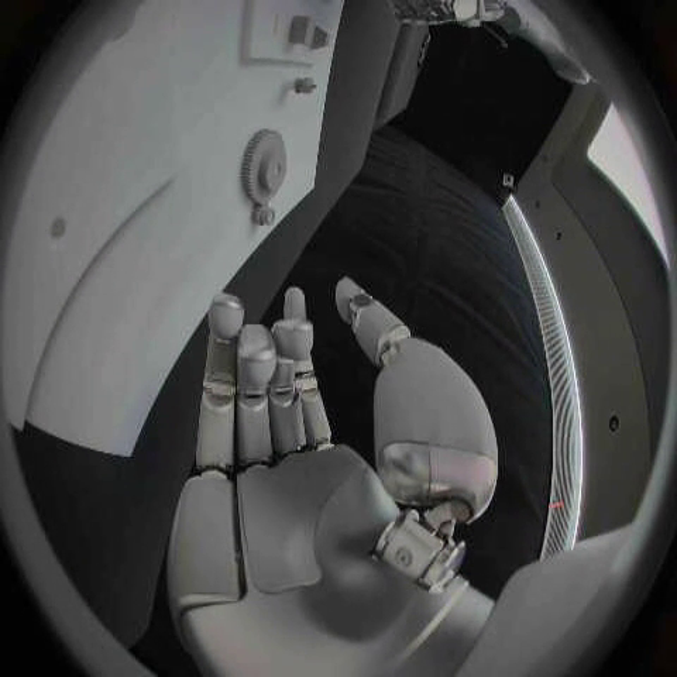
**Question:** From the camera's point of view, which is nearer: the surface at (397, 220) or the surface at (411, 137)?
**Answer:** the surface at (397, 220)

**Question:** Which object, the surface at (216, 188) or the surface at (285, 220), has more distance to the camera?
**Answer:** the surface at (285, 220)

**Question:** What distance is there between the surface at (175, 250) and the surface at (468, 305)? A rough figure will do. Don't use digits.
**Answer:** one hundred twenty-four centimetres

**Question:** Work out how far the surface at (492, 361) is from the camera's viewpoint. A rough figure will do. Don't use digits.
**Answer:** eighty-four centimetres

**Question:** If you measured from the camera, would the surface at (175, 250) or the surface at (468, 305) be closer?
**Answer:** the surface at (175, 250)

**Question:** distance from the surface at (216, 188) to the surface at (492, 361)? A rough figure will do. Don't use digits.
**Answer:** one hundred twenty-five centimetres

